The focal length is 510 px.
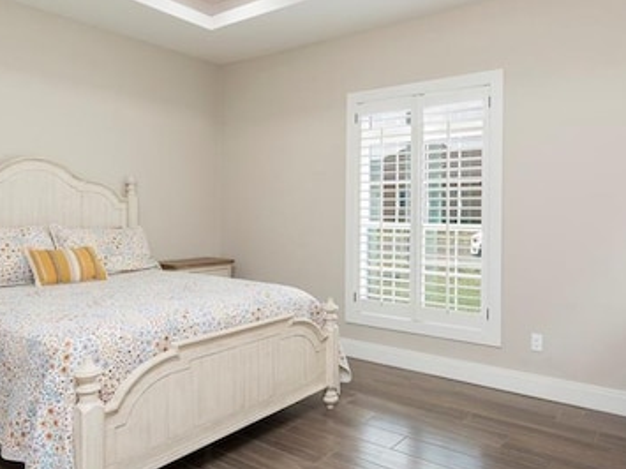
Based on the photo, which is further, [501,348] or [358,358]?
[358,358]

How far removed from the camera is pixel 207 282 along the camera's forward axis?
3475mm

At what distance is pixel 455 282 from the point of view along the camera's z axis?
3.76 m

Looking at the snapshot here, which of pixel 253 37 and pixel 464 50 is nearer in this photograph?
pixel 464 50

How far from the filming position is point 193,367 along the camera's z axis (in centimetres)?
250

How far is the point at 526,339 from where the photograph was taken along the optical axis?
3461mm

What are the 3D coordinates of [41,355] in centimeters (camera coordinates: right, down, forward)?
(-110, 49, 217)

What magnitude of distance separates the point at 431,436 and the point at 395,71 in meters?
2.72

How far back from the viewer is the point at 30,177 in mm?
3977

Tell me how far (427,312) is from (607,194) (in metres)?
1.53

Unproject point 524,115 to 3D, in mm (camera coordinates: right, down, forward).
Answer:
(1463, -822, 3423)

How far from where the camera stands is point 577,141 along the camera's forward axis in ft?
10.6

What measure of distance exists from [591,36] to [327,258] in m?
2.63

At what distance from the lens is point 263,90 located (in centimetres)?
500

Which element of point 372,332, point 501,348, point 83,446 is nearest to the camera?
point 83,446

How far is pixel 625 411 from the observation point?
307 centimetres

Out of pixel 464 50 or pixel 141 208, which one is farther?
pixel 141 208

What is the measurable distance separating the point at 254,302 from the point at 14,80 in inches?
104

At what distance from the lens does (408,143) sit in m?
4.00

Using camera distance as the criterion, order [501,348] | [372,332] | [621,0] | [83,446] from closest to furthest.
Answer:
[83,446] → [621,0] → [501,348] → [372,332]

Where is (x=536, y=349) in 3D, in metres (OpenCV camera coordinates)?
(1.53, 0.78, 3.42)

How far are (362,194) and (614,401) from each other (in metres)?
2.32

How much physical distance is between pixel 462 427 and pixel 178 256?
124 inches
